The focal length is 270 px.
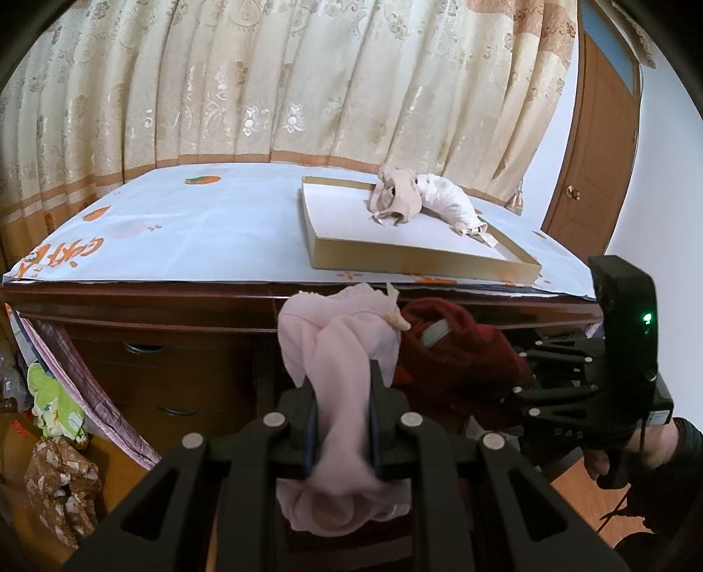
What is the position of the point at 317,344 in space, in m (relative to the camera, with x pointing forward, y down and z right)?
(0.112, 0.018, -0.011)

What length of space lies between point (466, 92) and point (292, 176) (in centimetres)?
59.3

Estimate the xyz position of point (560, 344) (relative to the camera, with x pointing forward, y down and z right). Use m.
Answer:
(0.180, 0.039, 0.193)

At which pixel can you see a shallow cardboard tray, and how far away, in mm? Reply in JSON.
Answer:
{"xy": [412, 254], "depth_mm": 242}

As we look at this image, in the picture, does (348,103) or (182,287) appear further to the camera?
(348,103)

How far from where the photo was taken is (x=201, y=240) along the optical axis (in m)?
0.243

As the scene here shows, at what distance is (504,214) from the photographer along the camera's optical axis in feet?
2.275

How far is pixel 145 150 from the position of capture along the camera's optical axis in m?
0.504

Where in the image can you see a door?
(603, 146)

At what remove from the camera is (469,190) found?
0.778m

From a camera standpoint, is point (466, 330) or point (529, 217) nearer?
point (466, 330)

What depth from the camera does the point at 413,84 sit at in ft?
1.779

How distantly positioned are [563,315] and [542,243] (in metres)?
0.304

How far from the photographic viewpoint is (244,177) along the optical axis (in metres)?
0.482

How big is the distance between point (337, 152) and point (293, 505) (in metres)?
0.752

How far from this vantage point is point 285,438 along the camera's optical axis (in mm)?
74

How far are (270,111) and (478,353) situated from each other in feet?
2.299

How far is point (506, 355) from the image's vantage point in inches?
6.07

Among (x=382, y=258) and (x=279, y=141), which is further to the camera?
(x=279, y=141)
